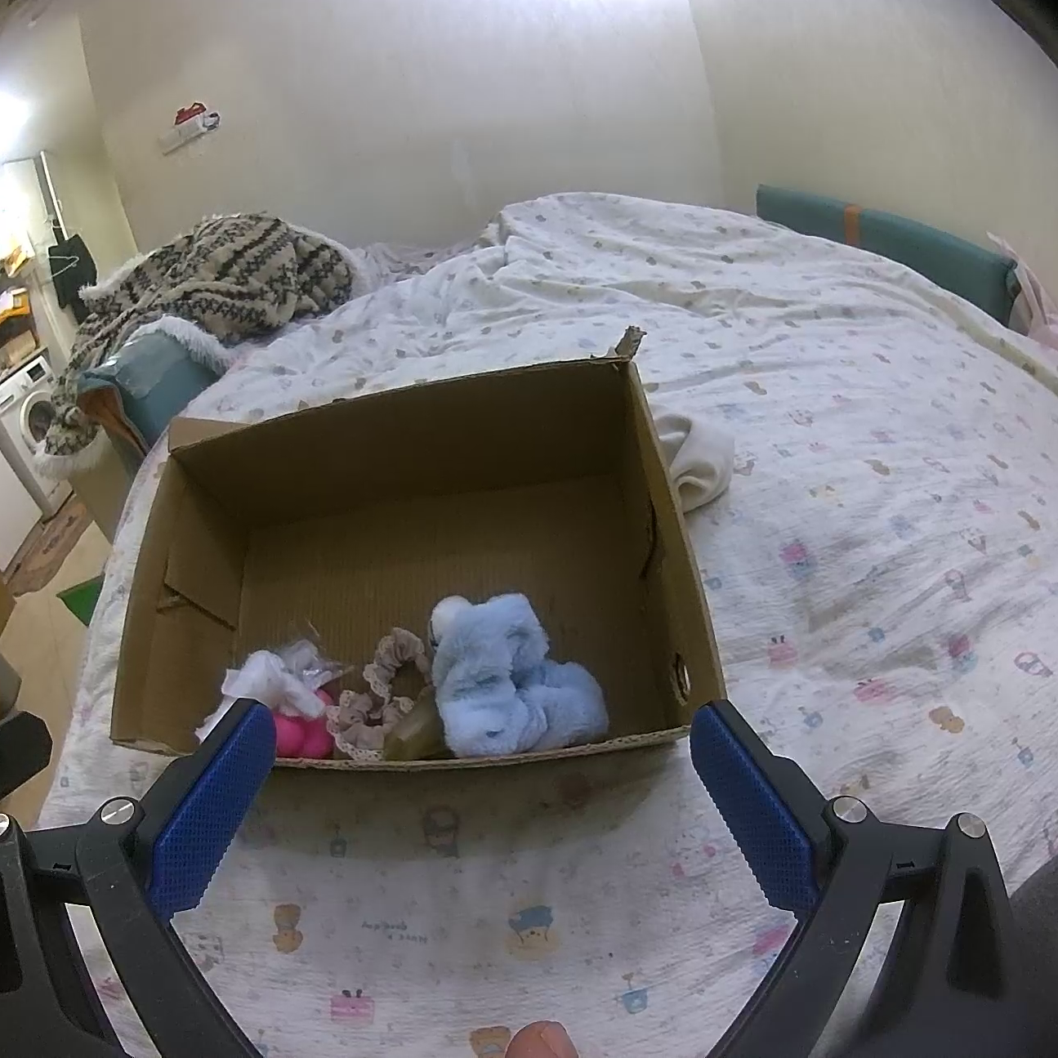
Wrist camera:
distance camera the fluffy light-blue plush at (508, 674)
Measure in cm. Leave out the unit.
22.2
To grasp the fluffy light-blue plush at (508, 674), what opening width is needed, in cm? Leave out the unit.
7.5
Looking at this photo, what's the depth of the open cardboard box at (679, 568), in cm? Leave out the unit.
20.1
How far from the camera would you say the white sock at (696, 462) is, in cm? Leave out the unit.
31.8
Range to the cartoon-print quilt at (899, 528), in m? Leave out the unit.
0.281
